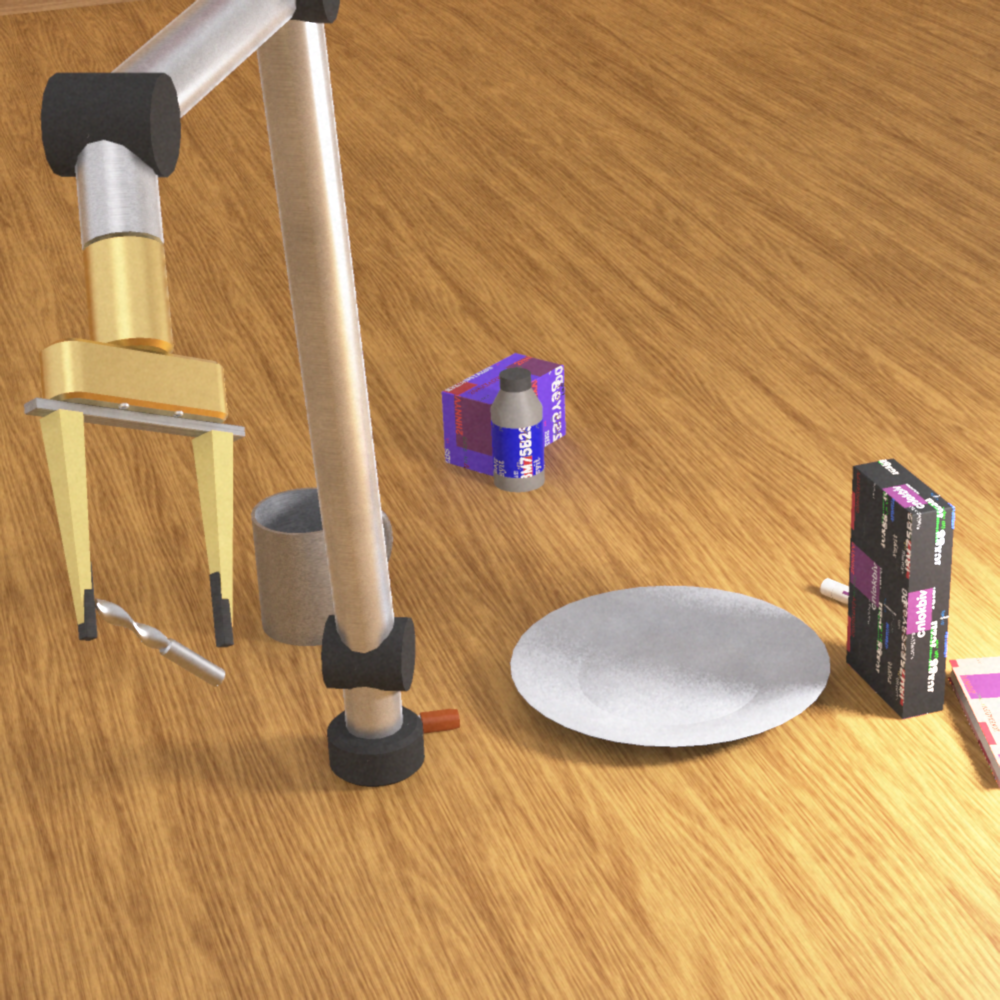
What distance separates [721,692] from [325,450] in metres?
0.419

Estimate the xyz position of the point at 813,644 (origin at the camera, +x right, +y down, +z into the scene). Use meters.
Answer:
(0.252, 0.116, 1.742)

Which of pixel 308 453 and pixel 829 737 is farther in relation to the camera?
pixel 308 453

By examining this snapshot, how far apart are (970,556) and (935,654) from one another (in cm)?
27.6

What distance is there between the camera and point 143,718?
171.4 centimetres

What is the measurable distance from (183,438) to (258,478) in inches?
5.31

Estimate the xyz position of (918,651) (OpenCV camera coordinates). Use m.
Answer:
(0.318, 0.115, 1.644)

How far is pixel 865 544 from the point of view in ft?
5.493

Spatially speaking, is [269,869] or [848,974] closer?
[848,974]

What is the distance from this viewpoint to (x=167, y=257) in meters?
2.715

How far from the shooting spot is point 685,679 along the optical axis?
172.7cm

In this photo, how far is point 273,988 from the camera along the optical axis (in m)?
1.403

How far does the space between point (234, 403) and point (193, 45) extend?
1.106 meters

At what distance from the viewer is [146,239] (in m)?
1.126

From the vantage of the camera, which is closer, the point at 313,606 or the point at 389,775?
the point at 389,775

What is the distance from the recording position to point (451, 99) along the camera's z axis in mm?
3330

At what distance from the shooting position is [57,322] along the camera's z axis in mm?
2522
